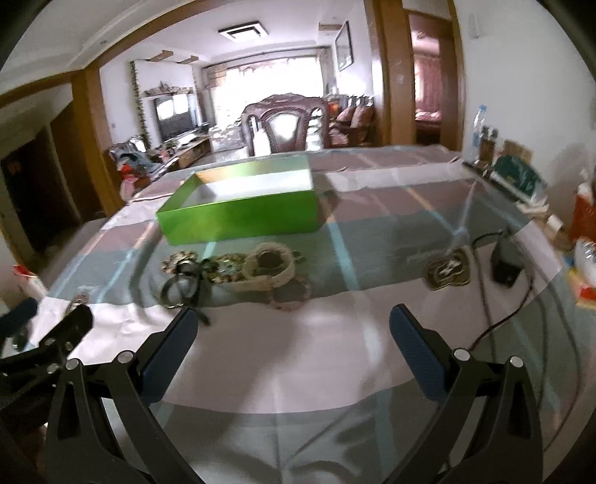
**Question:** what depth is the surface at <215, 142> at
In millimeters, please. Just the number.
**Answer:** 4526

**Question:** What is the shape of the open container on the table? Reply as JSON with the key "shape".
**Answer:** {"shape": "rectangular"}

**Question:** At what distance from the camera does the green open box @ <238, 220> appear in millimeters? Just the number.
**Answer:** 358

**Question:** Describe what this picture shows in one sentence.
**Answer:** Black gripper fingers reach over a table with a striped cloth holding an open green box, some bands and jewelry-like items, and a black cable, with a bright living room in the background.

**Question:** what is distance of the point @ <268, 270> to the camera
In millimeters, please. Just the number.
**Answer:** 294

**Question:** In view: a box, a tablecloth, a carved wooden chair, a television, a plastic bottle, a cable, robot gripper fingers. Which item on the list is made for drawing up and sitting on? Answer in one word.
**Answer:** Chair

